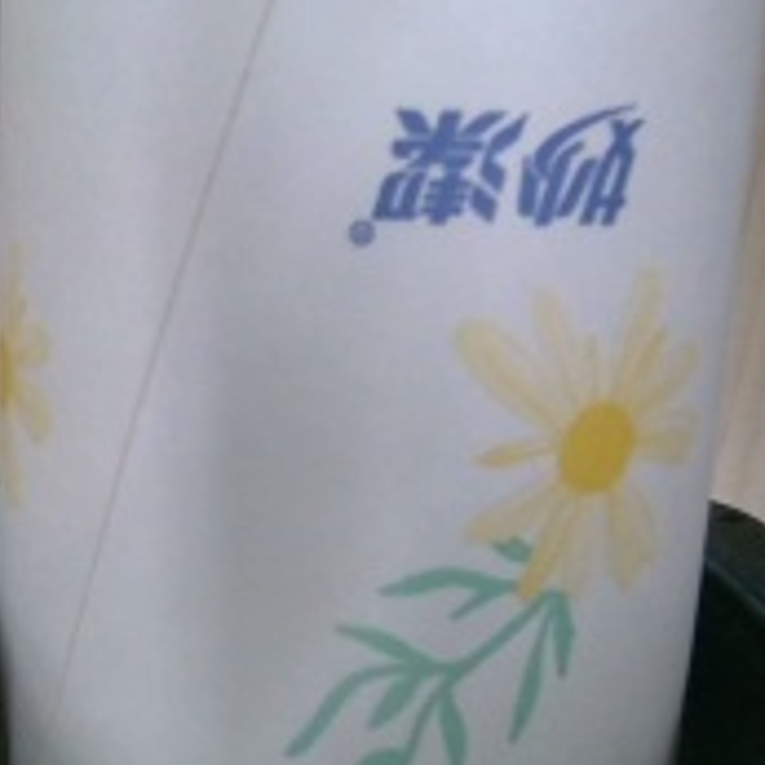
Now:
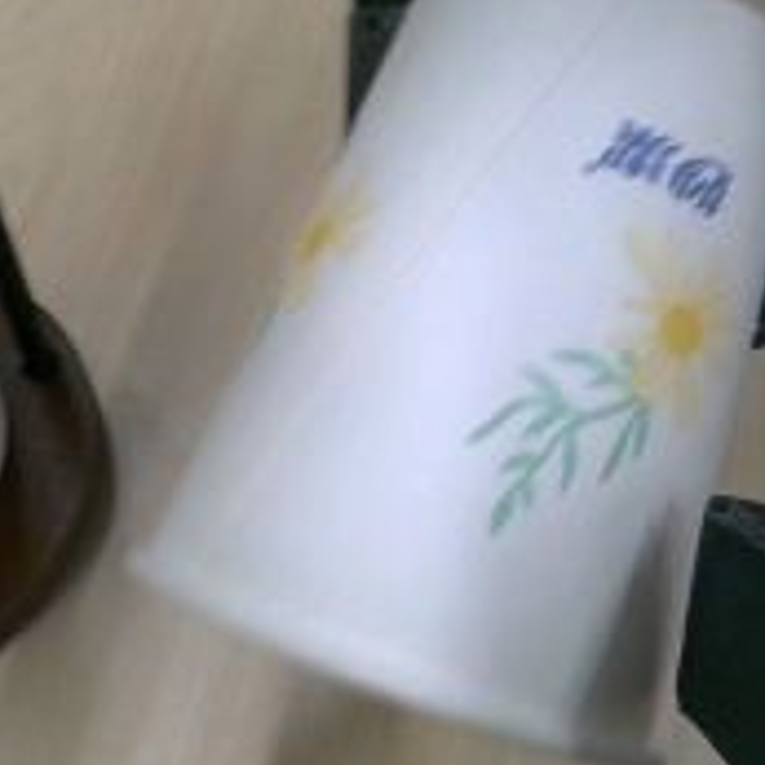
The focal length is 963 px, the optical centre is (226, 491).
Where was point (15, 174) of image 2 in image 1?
out of view
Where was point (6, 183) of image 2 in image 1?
out of view
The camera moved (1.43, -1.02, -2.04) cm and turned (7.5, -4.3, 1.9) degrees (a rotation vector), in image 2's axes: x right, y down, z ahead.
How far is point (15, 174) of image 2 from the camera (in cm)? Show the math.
Match in image 1: out of view, so can't triangulate
Depth ≈ 25.6 cm
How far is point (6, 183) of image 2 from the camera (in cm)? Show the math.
Match in image 1: out of view, so can't triangulate
Depth ≈ 25.5 cm
